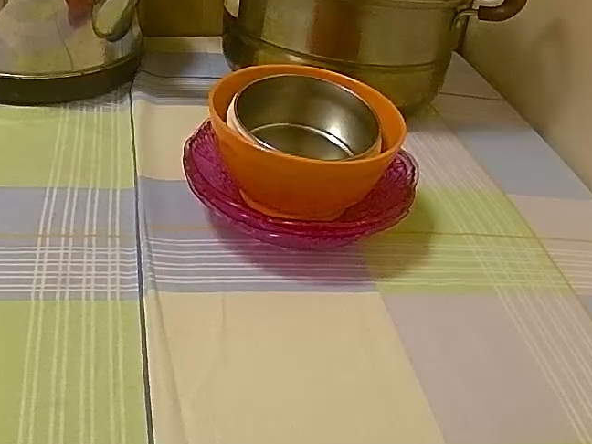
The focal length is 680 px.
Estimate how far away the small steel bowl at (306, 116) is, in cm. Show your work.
Actual size ≈ 11.9 cm
Edges: (232, 100), (380, 133)
Size in pixels = sqrt((380 - 232)^2 + (133 - 100)^2) = 152 px
Distance from the camera = focal length * actual size / size in pixels = 680 * 11.9 / 152 = 53.2 cm
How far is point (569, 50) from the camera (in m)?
0.675
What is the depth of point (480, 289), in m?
0.511
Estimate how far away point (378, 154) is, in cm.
49.6
